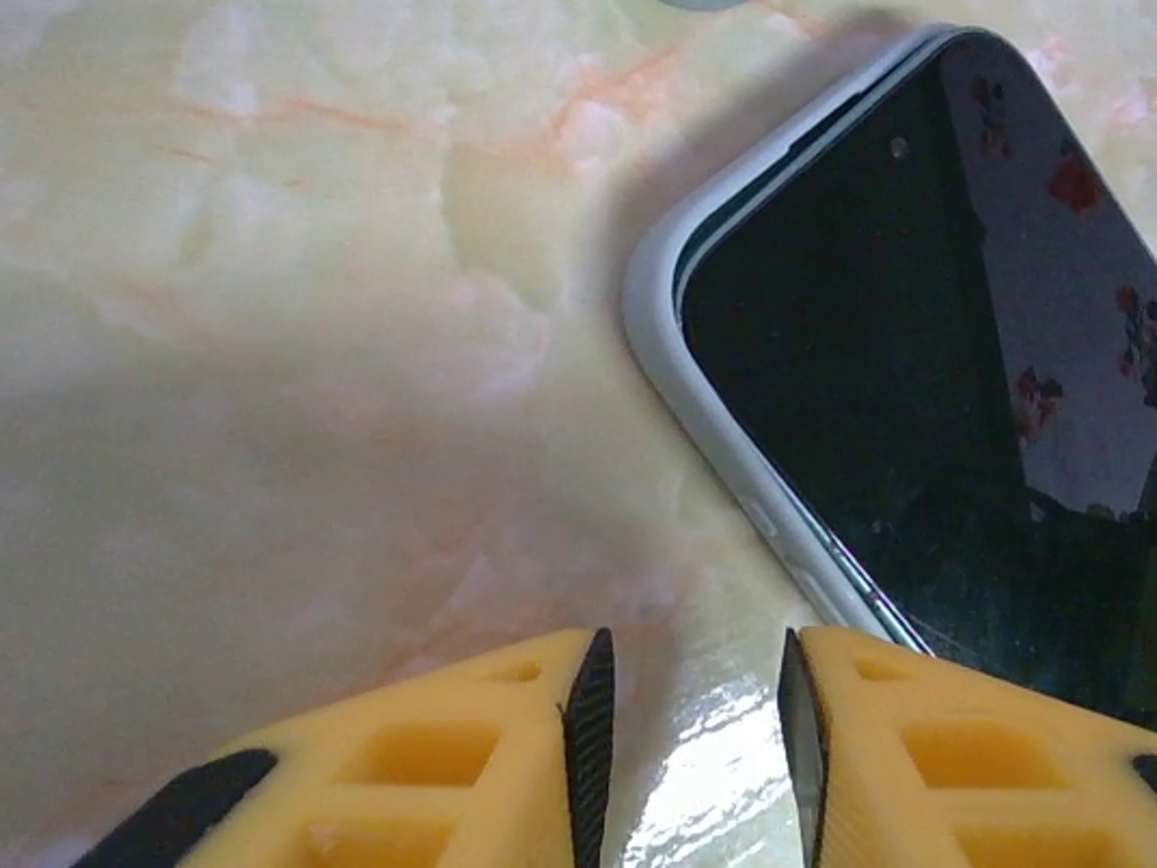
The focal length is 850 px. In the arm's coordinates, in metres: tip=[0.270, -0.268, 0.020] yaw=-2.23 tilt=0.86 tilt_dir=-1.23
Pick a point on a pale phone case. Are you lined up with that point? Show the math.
Pale phone case: at (648, 294)
Where the gripper would land if lowered straight down: (666, 607)
Gap right in the image ≈ -0.008 m
Gap up in the image ≈ 0.036 m
Image right, in the arm's axes = (cos(yaw), sin(yaw)) = (cos(-2.23), sin(-2.23)) = (-0.612, -0.790)
Image up, in the arm's axes = (-sin(yaw), cos(yaw)) = (0.790, -0.612)
Move = gap right · image right + gap up · image up = -0.008 · (-0.612, -0.790) + 0.036 · (0.790, -0.612) = (0.033, -0.016) m
Target = tip + move = (0.270, -0.268) + (0.033, -0.016) = (0.303, -0.284) m
Length of the move = √(0.033² + (-0.016)²) = 0.037 m
Lined up (within 0.02 m)? 0.037 ≥ 0.02, so no
